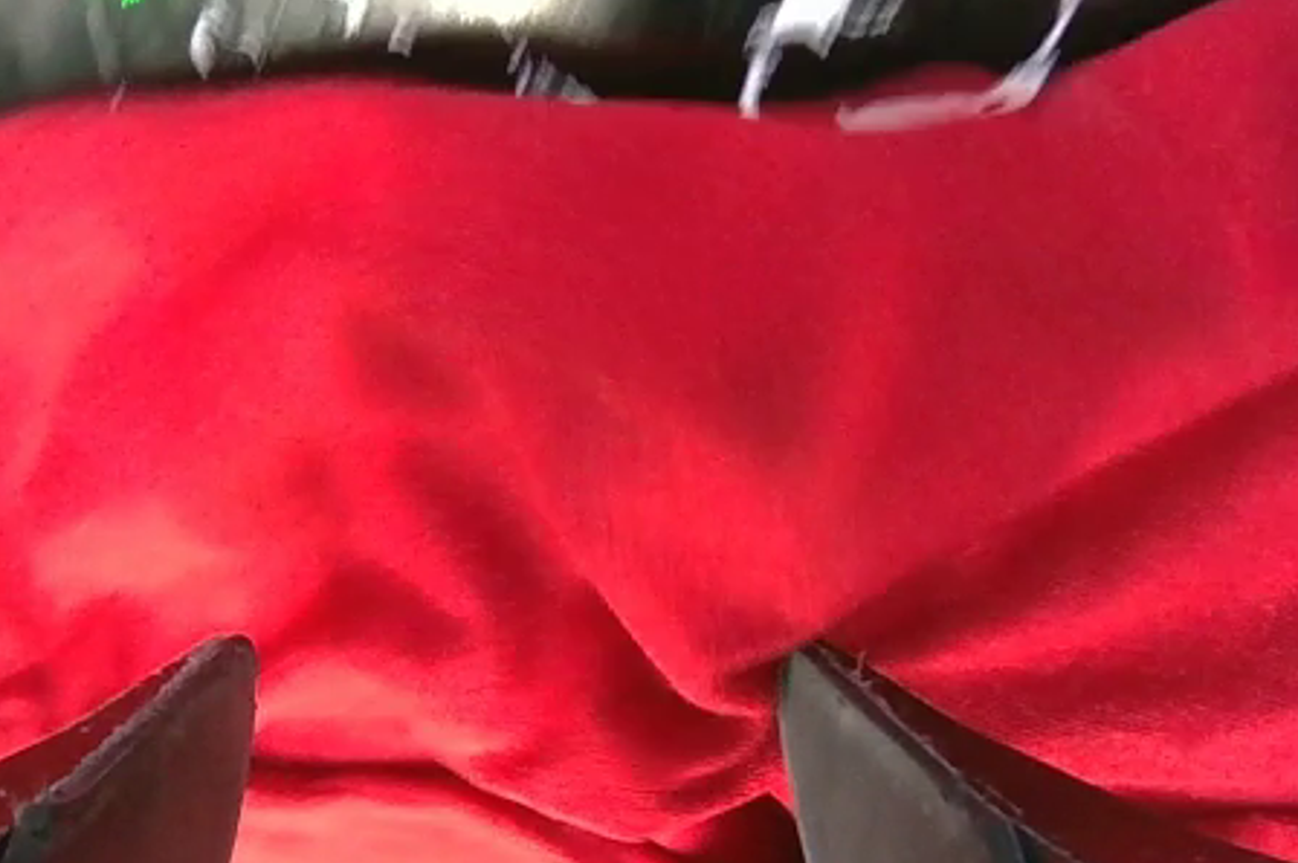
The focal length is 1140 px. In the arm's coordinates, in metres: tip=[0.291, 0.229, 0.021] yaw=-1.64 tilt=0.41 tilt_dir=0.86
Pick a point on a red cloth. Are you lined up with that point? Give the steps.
Red cloth: at (537, 415)
Spot straight below the gripper: (514, 661)
Gap right in the picture: about 0.004 m
Gap up in the picture: about 0.038 m
Picture right, in the arm's axes = (cos(yaw), sin(yaw)) = (cos(-1.64), sin(-1.64)) = (-0.069, -0.998)
Picture up, in the arm's axes = (-sin(yaw), cos(yaw)) = (0.998, -0.069)
Move = gap right * picture right + gap up * picture up = 0.004 * (-0.069, -0.998) + 0.038 * (0.998, -0.069) = (0.038, -0.007) m
Target = tip + move = (0.291, 0.229) + (0.038, -0.007) = (0.329, 0.222) m
Distance to move = sqrt(0.038^2 + (-0.007)^2) = 0.039 m
Lined up (within 0.02 m)? 0.039 >= 0.02, so no
